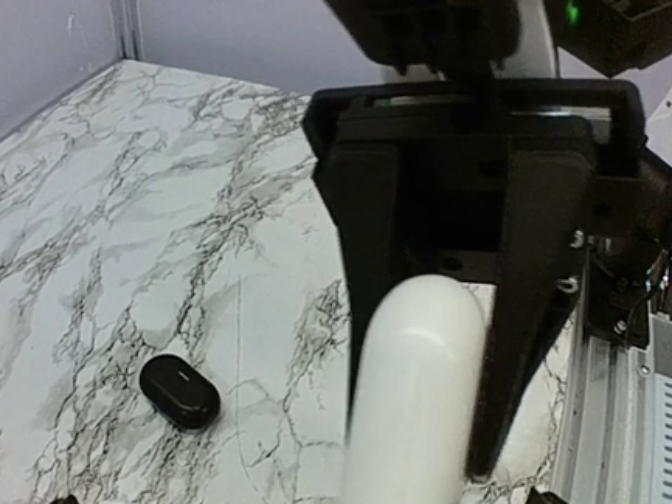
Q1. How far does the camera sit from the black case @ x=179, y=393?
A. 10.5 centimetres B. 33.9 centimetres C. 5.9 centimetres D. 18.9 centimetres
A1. B

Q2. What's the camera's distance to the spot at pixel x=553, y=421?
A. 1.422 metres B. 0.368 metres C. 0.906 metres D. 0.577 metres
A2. B

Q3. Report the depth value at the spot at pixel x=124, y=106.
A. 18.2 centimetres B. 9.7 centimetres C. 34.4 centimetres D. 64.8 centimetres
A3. D

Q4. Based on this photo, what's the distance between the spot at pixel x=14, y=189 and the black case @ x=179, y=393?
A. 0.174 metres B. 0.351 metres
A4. B

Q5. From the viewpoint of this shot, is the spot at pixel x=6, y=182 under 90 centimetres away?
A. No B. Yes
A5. B

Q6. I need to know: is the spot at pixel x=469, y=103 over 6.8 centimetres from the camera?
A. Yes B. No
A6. A

